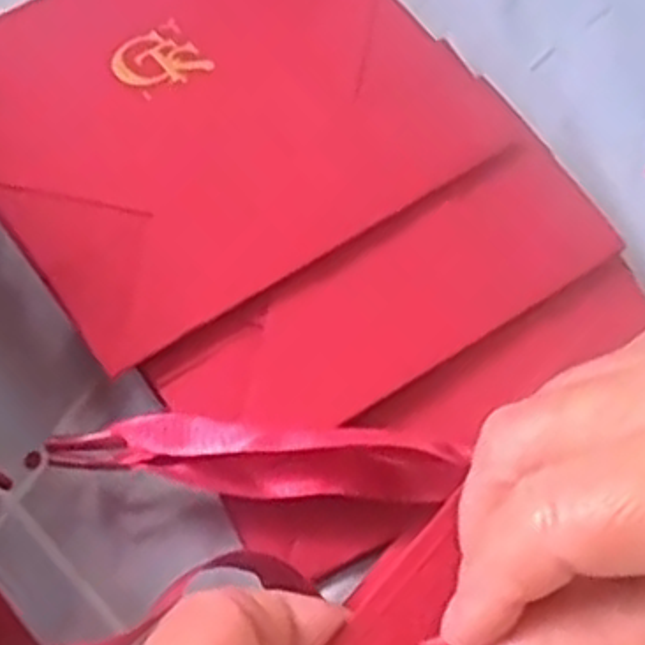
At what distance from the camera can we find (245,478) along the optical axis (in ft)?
0.894

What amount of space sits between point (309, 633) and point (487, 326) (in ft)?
0.357

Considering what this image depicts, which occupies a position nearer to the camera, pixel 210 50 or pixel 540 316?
pixel 540 316

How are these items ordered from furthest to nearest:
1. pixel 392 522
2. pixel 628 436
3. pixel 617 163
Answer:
pixel 617 163, pixel 392 522, pixel 628 436

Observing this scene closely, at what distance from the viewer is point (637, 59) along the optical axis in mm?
389

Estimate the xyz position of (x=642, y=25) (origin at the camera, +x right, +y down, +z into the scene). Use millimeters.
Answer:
(114, -106, 396)

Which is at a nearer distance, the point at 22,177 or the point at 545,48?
the point at 22,177

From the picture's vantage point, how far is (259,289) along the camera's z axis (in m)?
0.299

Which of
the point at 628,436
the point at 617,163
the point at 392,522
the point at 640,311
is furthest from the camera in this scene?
the point at 617,163

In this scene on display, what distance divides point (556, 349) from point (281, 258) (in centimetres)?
8.2

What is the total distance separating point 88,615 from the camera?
27.6 centimetres

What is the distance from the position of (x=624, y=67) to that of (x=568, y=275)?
0.110m

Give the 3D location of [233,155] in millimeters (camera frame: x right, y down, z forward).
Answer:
(-26, -47, 311)

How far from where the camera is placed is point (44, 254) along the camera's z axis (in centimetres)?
29.3

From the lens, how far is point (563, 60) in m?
0.386

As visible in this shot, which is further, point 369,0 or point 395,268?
point 369,0

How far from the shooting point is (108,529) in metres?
0.289

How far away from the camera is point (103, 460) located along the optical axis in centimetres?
27.1

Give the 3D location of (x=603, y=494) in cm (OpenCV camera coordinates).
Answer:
(5.3, 3.2, 20.2)

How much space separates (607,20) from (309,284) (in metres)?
0.171

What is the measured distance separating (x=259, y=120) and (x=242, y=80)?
21mm

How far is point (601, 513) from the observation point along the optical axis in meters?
0.200
